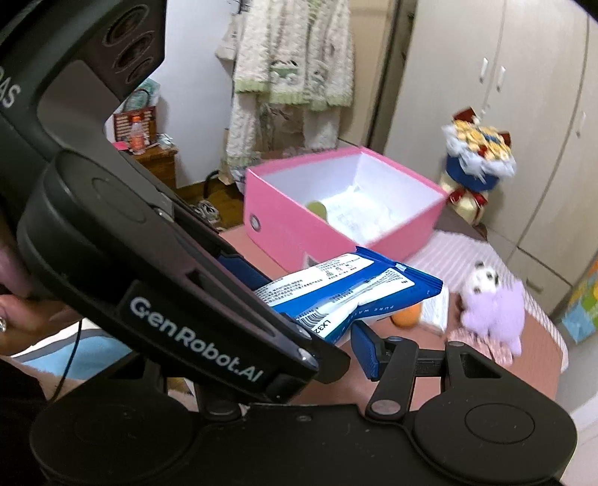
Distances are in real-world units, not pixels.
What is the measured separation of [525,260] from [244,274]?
119.9 cm

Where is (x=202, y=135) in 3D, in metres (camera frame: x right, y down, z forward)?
(-0.597, -0.774, 1.479)

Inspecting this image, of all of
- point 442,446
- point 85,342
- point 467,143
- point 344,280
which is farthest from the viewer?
point 467,143

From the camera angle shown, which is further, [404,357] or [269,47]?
[269,47]

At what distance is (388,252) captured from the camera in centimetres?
33.7

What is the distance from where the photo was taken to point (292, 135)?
1.48m

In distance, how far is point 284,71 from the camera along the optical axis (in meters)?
0.89

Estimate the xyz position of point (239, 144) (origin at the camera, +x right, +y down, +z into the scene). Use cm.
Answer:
(-26.0, -50.0, 107.4)

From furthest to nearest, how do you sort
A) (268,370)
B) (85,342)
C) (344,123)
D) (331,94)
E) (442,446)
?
(344,123) → (331,94) → (85,342) → (268,370) → (442,446)

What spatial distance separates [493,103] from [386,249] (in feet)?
2.98

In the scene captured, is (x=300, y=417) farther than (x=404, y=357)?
No

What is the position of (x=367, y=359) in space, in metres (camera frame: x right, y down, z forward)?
(0.027, 0.040, 0.109)

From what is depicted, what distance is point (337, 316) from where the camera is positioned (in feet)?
0.43

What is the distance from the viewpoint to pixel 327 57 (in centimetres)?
96.7

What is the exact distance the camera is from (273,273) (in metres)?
0.38

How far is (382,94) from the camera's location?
799mm

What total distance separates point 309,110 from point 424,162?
597 millimetres

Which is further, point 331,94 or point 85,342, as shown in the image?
point 331,94

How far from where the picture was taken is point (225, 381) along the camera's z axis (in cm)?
6.6

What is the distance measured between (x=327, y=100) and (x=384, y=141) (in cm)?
34.5

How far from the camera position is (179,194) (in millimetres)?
1595

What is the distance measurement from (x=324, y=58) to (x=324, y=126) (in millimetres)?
358

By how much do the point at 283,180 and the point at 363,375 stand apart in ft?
0.99
